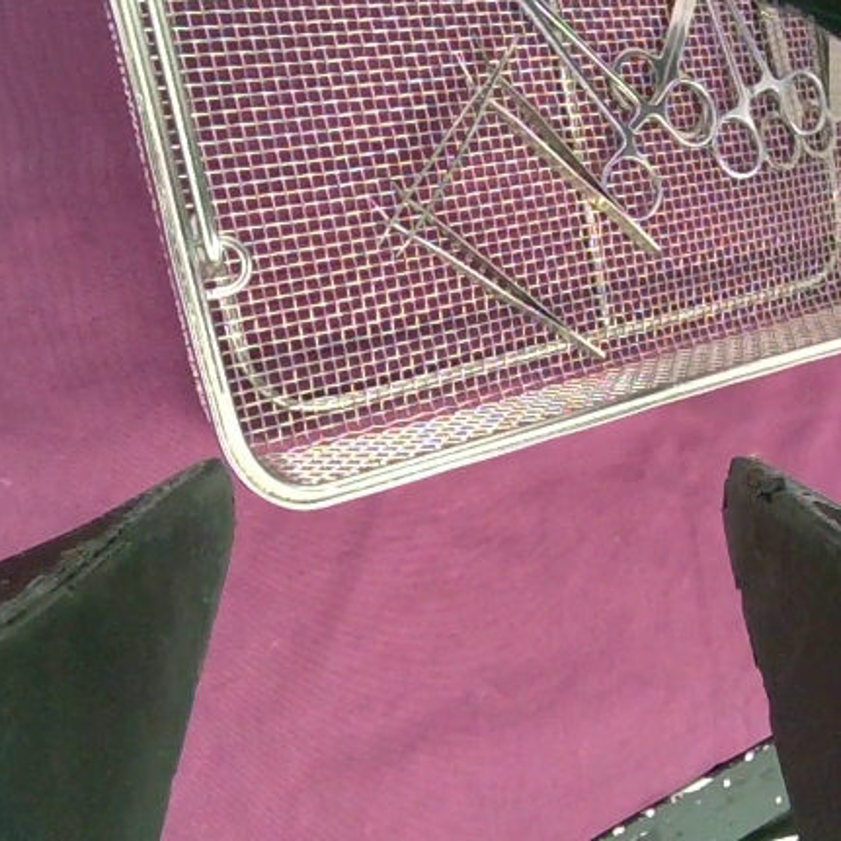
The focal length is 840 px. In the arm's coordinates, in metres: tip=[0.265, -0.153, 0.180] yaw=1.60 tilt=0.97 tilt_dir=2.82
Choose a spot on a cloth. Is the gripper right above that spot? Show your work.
Cloth: pixel (479, 680)
Spot straight below the gripper: (269, 427)
Error right in the image ≈ 0.087 m
Error up in the image ≈ -0.108 m
Image right, in the arm's axes = (cos(yaw), sin(yaw)) = (cos(1.60), sin(1.60)) = (-0.029, 1.000)
Image up, in the arm's axes = (-sin(yaw), cos(yaw)) = (-1.000, -0.029)
Move = error right * image right + error up * image up = 0.087 * (-0.029, 1.000) + (-0.108) * (-1.000, -0.029) = (0.105, 0.090) m
Target = tip + move = (0.265, -0.153) + (0.105, 0.090) = (0.370, -0.063) m
Distance to move = sqrt(0.105^2 + 0.090^2) = 0.138 m
Lined up (within 0.02 m)? 0.138 >= 0.02, so no
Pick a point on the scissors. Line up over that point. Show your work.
Scissors: pixel (800, 84)
Spot straight below the gripper: (269, 427)
Error right in the image ≈ 0.257 m
Error up in the image ≈ 0.161 m
Image right, in the arm's axes = (cos(yaw), sin(yaw)) = (cos(1.60), sin(1.60)) = (-0.029, 1.000)
Image up, in the arm's axes = (-sin(yaw), cos(yaw)) = (-1.000, -0.029)
Move = error right * image right + error up * image up = 0.257 * (-0.029, 1.000) + 0.161 * (-1.000, -0.029) = (-0.168, 0.252) m
Target = tip + move = (0.265, -0.153) + (-0.168, 0.252) = (0.097, 0.099) m
Distance to move = sqrt((-0.168)^2 + 0.252^2) = 0.303 m
Lined up already (within 0.02 m)? 0.303 >= 0.02, so no
